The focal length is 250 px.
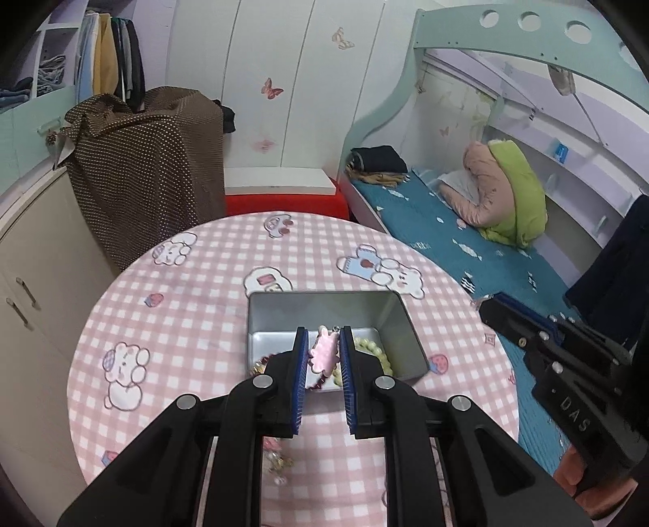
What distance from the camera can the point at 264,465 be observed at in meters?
0.16

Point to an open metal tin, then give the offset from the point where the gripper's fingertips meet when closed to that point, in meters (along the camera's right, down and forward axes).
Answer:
[389, 312], offset (0.068, 0.008, 0.129)

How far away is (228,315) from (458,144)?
2.04 m

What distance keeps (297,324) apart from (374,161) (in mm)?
1317

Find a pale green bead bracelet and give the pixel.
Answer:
(375,350)

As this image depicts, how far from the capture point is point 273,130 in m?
1.31

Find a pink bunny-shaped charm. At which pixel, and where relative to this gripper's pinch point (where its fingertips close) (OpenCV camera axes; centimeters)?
[323,352], offset (-0.1, 0.7, -0.3)

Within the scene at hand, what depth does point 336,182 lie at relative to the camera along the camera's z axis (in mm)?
1623

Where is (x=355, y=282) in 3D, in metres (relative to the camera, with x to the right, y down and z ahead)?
(0.041, 0.015, 0.347)

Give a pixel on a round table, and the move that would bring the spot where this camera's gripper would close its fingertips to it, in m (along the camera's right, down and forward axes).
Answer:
[182,308], offset (-0.172, 0.009, 0.134)

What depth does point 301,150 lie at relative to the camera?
1443 mm

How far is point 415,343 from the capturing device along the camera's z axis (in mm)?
209

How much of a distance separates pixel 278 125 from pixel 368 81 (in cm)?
62.7

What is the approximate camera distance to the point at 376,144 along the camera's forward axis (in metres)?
1.50

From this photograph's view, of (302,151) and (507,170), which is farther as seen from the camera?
(302,151)

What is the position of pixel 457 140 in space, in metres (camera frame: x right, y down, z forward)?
(1.019, -1.024, 1.559)

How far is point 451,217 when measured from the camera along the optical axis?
1.30m

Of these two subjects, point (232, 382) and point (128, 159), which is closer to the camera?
point (232, 382)

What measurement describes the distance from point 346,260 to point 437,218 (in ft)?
3.48

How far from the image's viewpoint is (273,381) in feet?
0.25

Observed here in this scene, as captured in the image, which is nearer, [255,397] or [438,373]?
[255,397]
